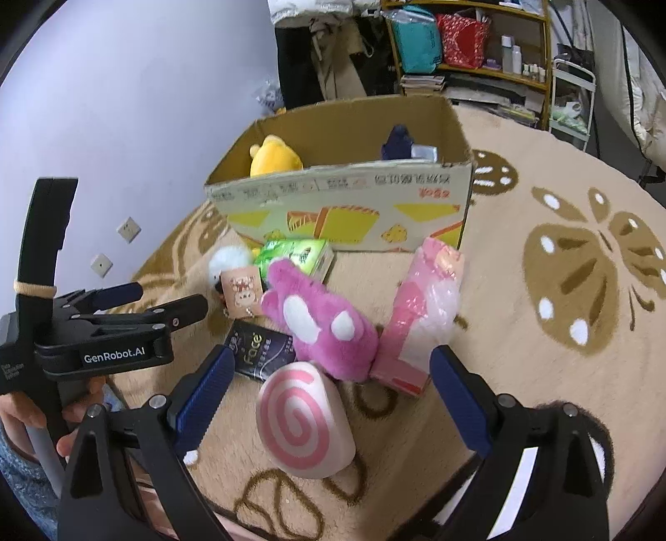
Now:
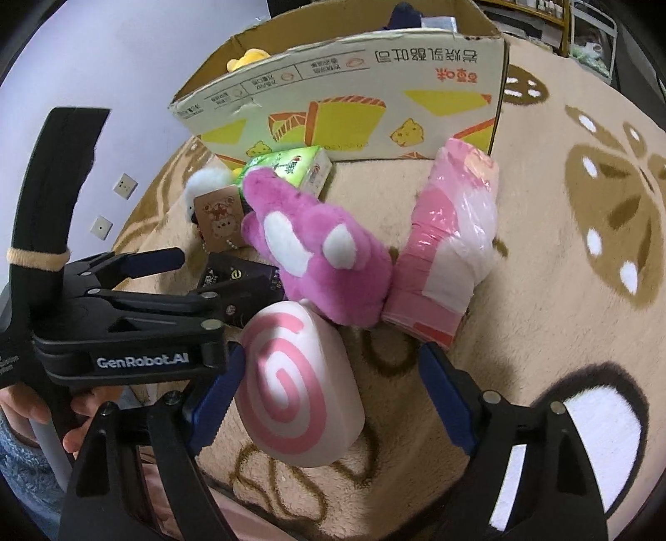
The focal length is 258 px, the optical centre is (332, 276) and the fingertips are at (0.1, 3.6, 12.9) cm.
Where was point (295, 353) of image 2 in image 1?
[308, 397]
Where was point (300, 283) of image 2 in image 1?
[310, 349]
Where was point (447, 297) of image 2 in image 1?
[417, 361]
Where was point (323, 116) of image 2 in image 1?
[331, 218]
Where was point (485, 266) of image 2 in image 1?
[446, 337]
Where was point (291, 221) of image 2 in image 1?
[307, 304]
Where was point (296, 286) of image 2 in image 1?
[306, 350]
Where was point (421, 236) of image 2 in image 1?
[399, 318]
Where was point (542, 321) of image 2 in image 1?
[493, 376]
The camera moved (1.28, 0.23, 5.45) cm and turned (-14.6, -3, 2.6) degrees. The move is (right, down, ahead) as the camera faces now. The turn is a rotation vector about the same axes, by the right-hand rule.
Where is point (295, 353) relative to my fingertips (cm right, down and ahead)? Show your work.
Same point in image 1: (308, 397)
Lens distortion: small
With the camera's turn undone = (308, 397) rotated by (14.6, 3, -2.6) degrees = (327, 324)
Parallax in x = 327 - 295 = 32 px
Pixels from centre = 327 - 332 = -5 px
Depth = (focal length × move right - pixels from centre × move ahead) / parallax = (258 × 1.28 - (-5) × 5.45) / 32 = (330.24 - (-27.25)) / 32 = 357.49 / 32 = 11.2 cm
Right of the camera ≈ -1.6 cm
Down from the camera ≈ 3.5 cm
From the fingertips = (right, down, depth) - fingertips = (-1.6, 3.5, 11.2) - (0.1, 3.6, 12.9) = (-1.7, -0.1, -1.7) cm
Between the fingers? yes
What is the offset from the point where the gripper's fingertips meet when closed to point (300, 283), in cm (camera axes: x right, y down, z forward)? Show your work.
Same point in image 1: (310, 349)
Lens distortion: small
With the camera's turn undone = (310, 349) rotated by (14.6, 3, -2.6) degrees = (326, 282)
Parallax in x = 326 - 300 = 26 px
Pixels from centre = 326 - 332 = -6 px
Depth = (focal length × move right - pixels from centre × move ahead) / parallax = (258 × 1.28 - (-6) × 5.45) / 26 = (330.24 - (-32.7)) / 26 = 362.94 / 26 = 14.0 cm
Right of the camera = (x - centre x) × depth / focal length = (300 - 332) × 14.0 / 258 = -1.7 cm
Down from the camera = (y - centre y) × depth / focal length = (283 - 276) × 14.0 / 258 = 0.4 cm
From the fingertips = (right, down, depth) - fingertips = (-1.7, 0.4, 14.0) - (0.1, 3.6, 12.9) = (-1.8, -3.2, 1.1) cm
Between the fingers? no
